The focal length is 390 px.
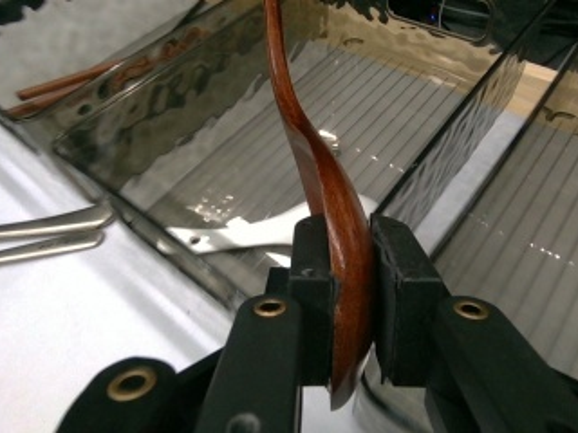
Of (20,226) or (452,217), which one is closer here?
(452,217)

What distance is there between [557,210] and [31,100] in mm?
399

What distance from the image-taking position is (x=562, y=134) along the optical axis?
0.257 metres

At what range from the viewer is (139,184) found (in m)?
0.276

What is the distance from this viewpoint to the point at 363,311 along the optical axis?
8.0 centimetres

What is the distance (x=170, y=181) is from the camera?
0.901ft

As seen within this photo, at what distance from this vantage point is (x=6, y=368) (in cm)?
21.4

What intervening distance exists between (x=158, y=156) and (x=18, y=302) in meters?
0.124

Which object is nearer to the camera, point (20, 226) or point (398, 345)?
point (398, 345)

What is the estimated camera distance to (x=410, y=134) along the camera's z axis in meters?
0.271

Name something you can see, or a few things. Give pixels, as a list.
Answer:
- reddish-brown wooden spoon (329, 181)

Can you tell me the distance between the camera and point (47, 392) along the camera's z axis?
204mm

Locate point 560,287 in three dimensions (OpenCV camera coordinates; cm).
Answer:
(14.2, 3.7, 19.7)

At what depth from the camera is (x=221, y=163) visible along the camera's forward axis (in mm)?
279

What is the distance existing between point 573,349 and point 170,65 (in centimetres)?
27.6

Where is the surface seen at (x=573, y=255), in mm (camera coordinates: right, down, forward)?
(156, 21, 206)

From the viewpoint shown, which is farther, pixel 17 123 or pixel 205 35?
pixel 205 35

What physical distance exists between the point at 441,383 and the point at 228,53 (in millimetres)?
270
